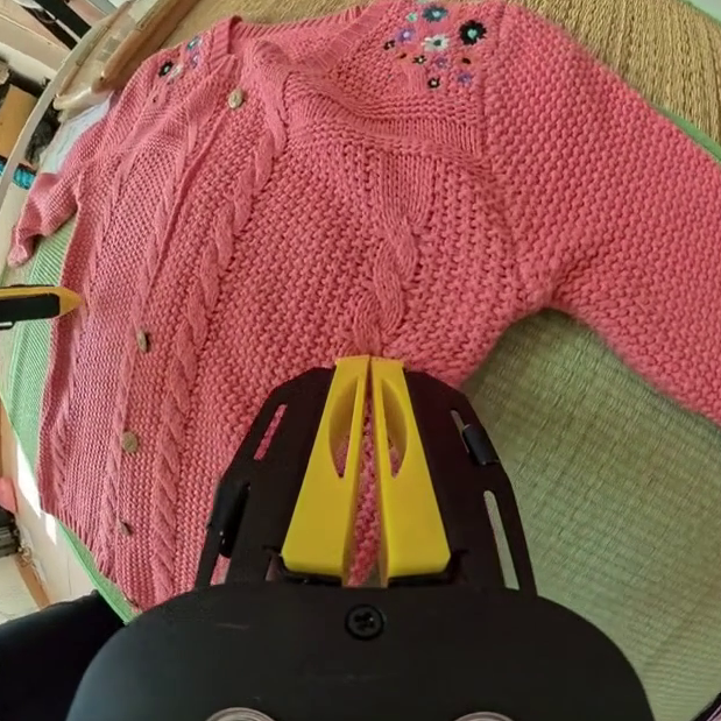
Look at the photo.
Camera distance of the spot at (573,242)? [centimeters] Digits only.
13.2
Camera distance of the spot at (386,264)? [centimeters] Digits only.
16.0
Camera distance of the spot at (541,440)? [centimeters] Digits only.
15.6
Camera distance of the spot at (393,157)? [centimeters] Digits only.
15.7
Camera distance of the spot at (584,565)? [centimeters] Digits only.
14.0
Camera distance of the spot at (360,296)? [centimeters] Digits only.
16.4
